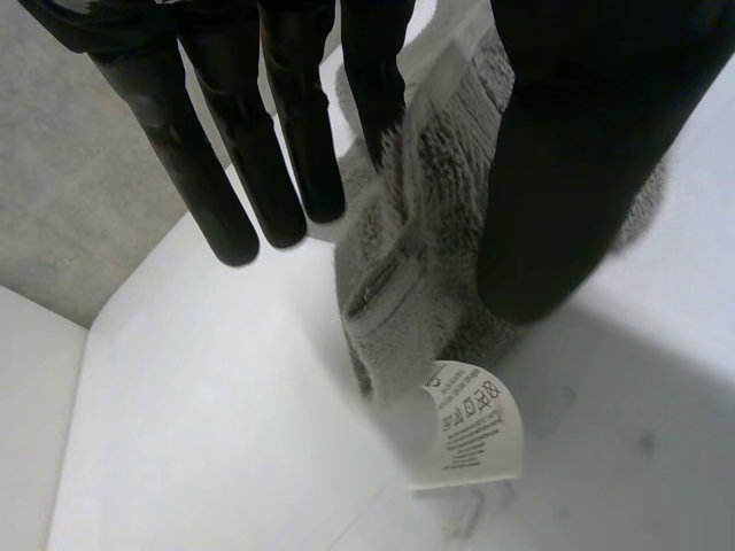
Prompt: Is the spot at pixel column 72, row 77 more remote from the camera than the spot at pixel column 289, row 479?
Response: Yes.

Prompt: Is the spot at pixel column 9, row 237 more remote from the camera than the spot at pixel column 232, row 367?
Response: Yes.

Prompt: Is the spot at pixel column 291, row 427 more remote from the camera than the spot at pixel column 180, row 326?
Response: No.

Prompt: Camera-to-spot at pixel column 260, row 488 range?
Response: Around 0.213 m.

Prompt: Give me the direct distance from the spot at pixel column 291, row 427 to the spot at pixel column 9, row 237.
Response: Around 0.524 m.

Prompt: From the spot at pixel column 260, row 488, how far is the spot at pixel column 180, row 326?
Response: Around 0.223 m.

